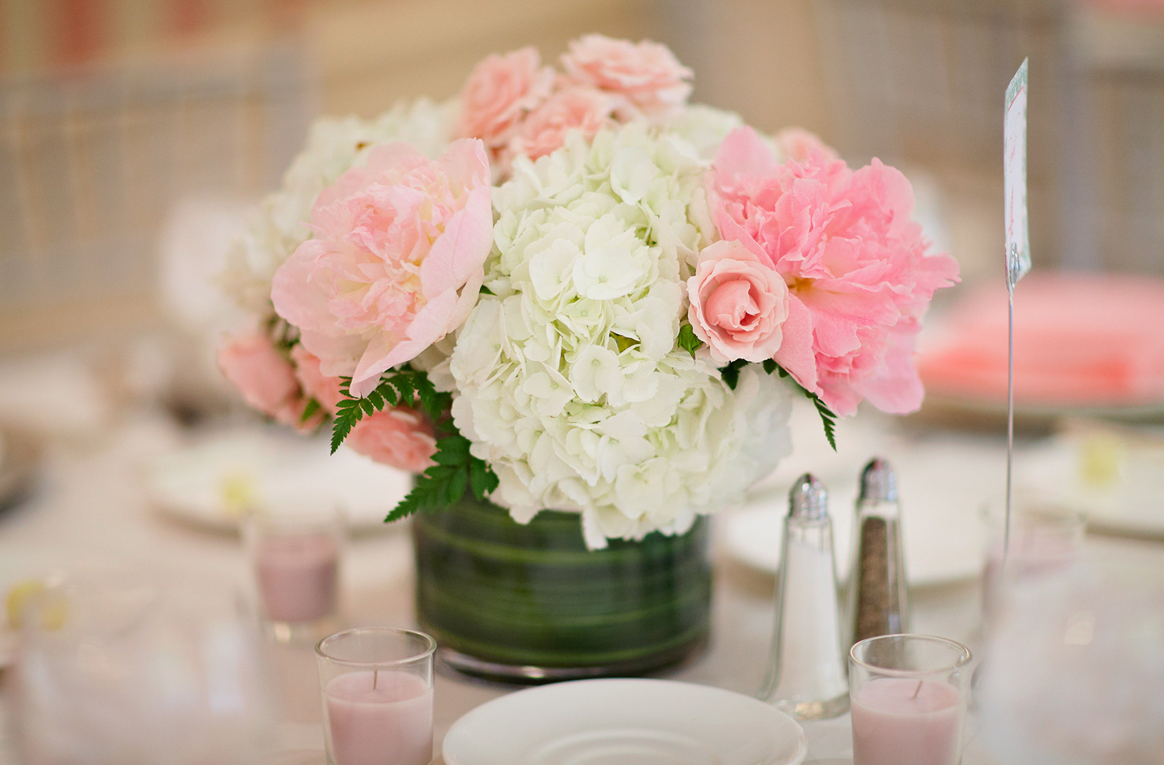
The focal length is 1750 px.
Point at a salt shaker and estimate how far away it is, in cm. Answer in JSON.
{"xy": [808, 612], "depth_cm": 79.0}
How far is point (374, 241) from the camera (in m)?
0.71
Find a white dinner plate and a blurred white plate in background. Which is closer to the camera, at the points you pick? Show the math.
White dinner plate: at (625, 728), depth ≈ 74.0 cm
Blurred white plate in background: at (271, 480), depth ≈ 117.8 cm
Compare the depths: 74.0 < 117.8
Answer: white dinner plate
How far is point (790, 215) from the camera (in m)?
0.71
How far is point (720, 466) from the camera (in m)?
0.74
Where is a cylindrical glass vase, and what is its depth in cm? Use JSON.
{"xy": [557, 595], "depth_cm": 79.7}
